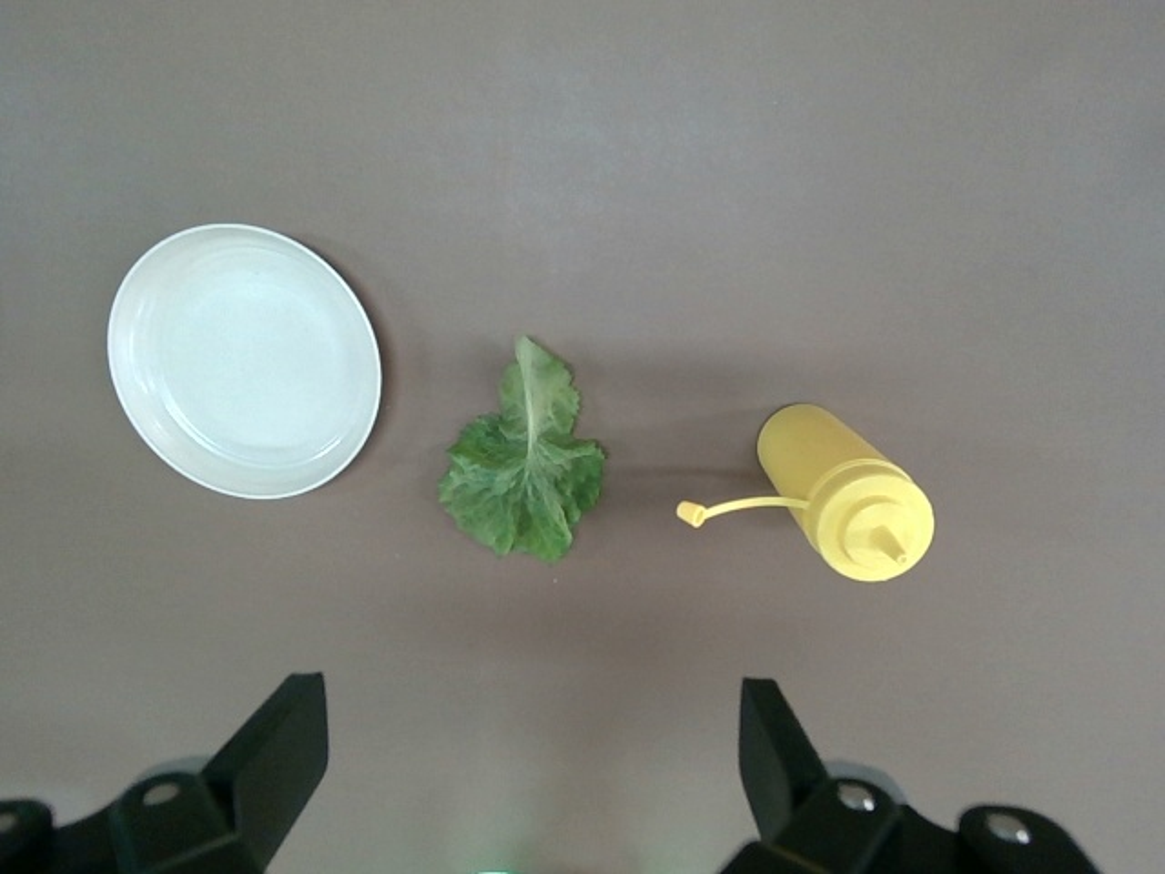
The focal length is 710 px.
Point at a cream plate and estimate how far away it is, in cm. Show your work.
Position in the image: (244, 359)
Edge pixels: (142, 258), (348, 464)
Span in pixels = sqrt((348 - 142)^2 + (464 - 258)^2) = 291 px
True span: about 20.0 cm
Depth = focal length * true span / span in pixels = 710 * 20.0 / 291 = 48.8 cm
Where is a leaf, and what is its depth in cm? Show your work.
Position in the image: (519, 483)
Edge pixels: (481, 542), (576, 391)
Span in pixels = sqrt((576 - 481)^2 + (542 - 391)^2) = 178 px
True span: about 14.0 cm
Depth = focal length * true span / span in pixels = 710 * 14.0 / 178 = 55.8 cm
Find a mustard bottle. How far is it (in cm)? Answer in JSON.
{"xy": [863, 514], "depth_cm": 35.9}
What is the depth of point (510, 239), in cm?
49.6
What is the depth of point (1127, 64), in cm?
45.1
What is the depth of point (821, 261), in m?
0.491
